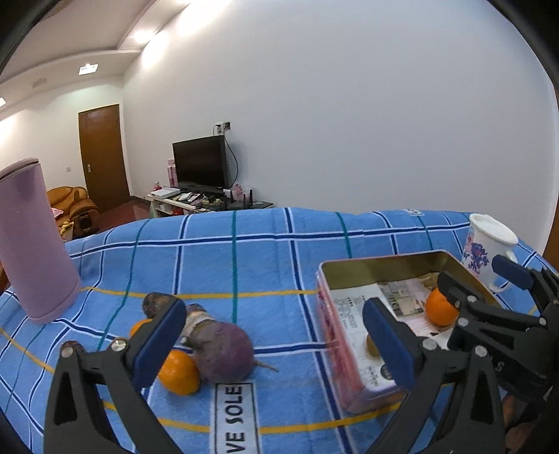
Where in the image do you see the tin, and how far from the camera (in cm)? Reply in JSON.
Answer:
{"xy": [349, 275], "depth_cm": 23.9}

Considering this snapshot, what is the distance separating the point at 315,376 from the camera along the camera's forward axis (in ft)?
0.506

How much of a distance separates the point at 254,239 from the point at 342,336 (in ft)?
0.599

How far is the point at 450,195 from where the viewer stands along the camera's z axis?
0.858 meters

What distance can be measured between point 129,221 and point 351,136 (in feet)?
10.233

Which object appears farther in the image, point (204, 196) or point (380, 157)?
point (204, 196)

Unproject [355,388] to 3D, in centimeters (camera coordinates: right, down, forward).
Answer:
(5.3, 9.8, 10.7)

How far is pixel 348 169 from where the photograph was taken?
1190 mm

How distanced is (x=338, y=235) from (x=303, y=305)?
0.117 metres

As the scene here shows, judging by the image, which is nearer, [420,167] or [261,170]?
[420,167]

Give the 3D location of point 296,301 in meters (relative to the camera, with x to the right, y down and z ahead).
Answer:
(0.026, 0.072, 0.239)

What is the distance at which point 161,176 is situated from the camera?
2.552 metres

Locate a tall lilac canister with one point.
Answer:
(31, 244)

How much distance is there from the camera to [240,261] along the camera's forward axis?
0.276m

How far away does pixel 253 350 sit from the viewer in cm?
15.2

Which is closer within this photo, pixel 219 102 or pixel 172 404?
pixel 172 404

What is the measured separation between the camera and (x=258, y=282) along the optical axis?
0.863 feet

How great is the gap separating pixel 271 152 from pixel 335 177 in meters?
0.508

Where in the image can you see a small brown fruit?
[372, 343]

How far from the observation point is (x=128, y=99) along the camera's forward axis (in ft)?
8.462

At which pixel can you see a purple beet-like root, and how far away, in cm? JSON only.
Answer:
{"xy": [223, 351], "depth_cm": 13.6}
